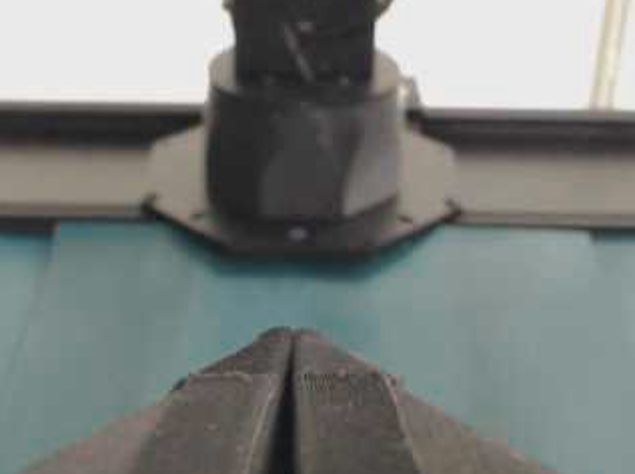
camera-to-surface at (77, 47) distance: 39 inches
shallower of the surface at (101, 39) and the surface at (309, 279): The surface at (309, 279)
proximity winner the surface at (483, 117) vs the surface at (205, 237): The surface at (205, 237)
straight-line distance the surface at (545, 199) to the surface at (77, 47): 15 inches
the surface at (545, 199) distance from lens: 32 inches
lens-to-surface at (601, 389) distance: 24 inches
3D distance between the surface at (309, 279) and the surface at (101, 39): 14 inches
